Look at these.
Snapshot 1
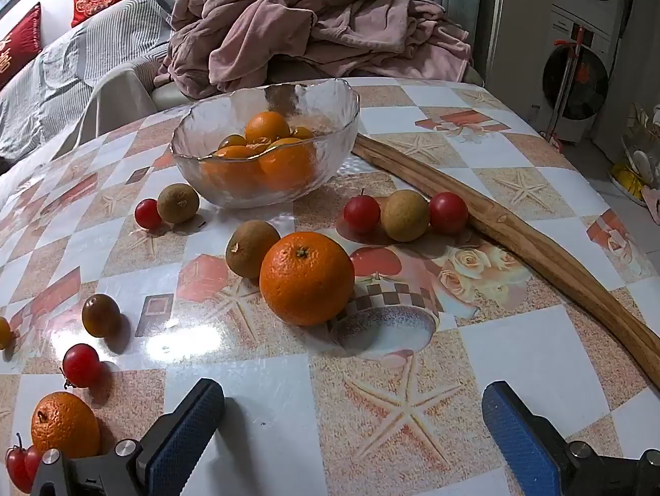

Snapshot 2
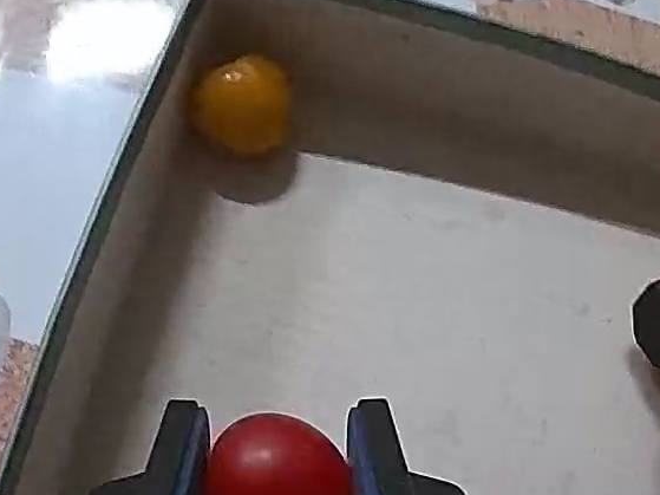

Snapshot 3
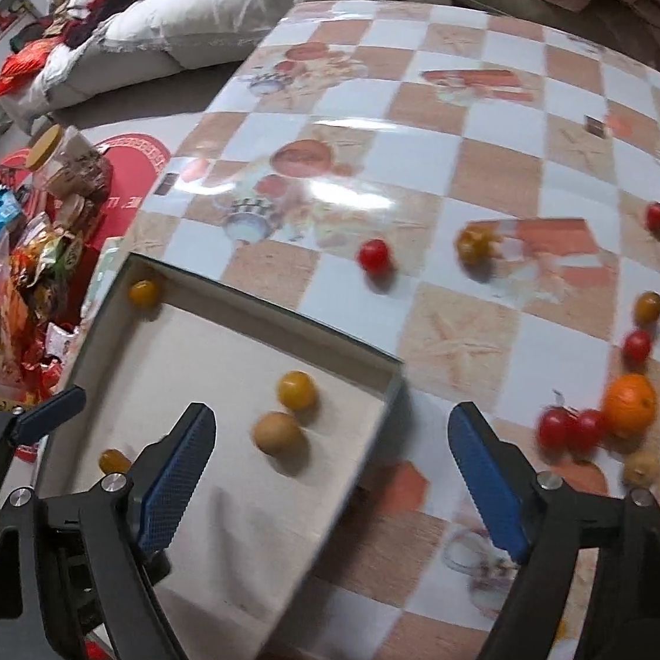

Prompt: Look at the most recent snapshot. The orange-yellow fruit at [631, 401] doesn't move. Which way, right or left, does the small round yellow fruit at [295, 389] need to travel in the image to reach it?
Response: right

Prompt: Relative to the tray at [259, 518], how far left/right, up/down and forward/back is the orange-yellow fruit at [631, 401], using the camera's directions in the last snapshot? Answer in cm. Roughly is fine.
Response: right: 20 centimetres, up: 7 centimetres, back: 5 centimetres

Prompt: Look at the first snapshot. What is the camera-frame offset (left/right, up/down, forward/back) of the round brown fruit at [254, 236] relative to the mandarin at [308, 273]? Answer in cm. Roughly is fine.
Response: left: 3 centimetres, up: 2 centimetres, forward: 2 centimetres

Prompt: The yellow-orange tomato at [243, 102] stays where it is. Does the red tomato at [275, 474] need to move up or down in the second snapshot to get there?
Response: up

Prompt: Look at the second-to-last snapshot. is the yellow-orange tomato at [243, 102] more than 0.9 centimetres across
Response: yes

